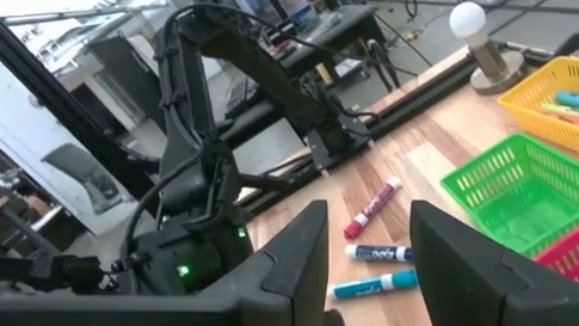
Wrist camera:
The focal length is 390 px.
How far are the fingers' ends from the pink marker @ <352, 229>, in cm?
45cm
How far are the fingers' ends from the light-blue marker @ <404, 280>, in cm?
35cm
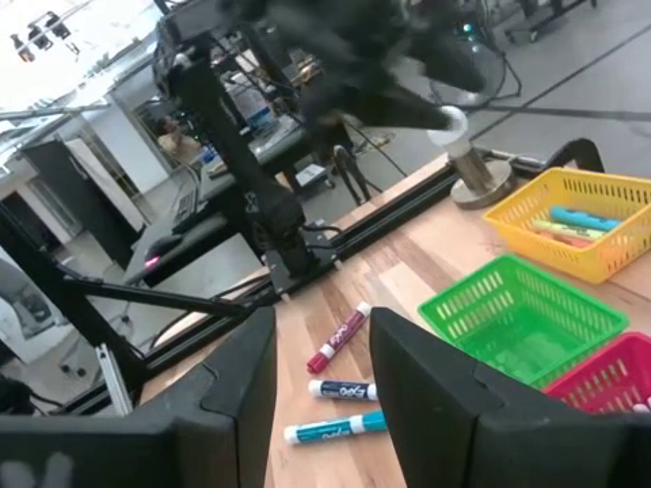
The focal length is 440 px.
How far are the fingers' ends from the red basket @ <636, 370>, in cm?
32cm
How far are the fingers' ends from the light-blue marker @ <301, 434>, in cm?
39cm
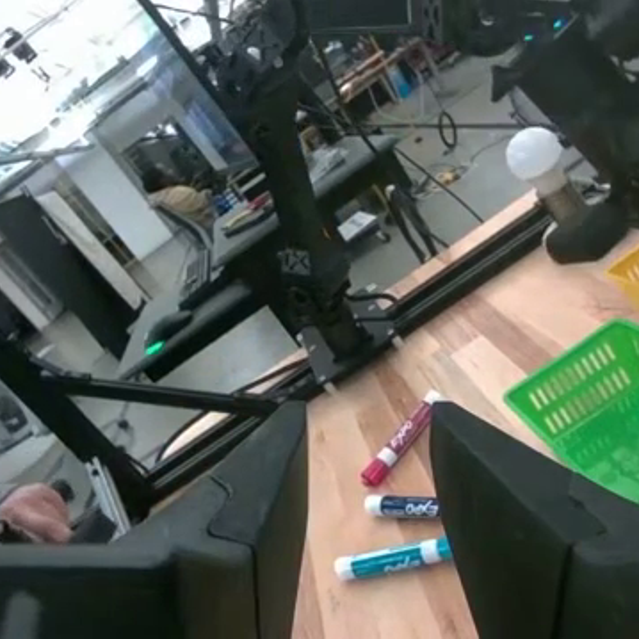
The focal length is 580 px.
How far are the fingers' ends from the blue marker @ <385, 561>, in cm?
39cm
